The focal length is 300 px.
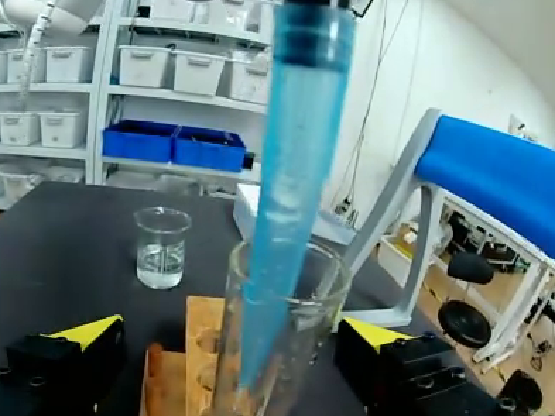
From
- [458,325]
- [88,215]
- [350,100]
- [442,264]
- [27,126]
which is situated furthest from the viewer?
[350,100]

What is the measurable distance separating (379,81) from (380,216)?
8.250 feet

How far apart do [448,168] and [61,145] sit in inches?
76.85

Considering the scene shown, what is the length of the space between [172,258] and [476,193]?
311mm

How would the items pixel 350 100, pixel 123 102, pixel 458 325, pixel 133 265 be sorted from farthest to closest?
pixel 350 100, pixel 123 102, pixel 458 325, pixel 133 265

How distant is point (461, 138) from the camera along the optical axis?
230 mm

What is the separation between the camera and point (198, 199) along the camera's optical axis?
24.07 inches

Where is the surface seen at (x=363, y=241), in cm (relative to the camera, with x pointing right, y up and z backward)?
(9.0, -3.4, -29.8)

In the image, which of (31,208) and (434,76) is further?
(434,76)

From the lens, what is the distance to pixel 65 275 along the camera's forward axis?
290 millimetres

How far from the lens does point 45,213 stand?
400mm

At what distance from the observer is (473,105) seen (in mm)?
2749

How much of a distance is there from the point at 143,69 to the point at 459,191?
5.362ft

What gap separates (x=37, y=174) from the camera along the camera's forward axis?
1531mm

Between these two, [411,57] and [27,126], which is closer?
[27,126]

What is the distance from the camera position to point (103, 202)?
19.56 inches

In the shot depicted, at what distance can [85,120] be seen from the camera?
5.256 ft

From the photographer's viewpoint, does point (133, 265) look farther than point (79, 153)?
No

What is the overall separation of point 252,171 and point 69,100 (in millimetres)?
1435

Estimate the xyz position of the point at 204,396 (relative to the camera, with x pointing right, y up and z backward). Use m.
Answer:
(-0.036, -0.101, -0.132)

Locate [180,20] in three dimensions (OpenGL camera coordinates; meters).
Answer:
(-0.503, 1.064, -1.367)

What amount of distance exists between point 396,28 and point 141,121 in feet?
7.579

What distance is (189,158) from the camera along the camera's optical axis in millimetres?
1626
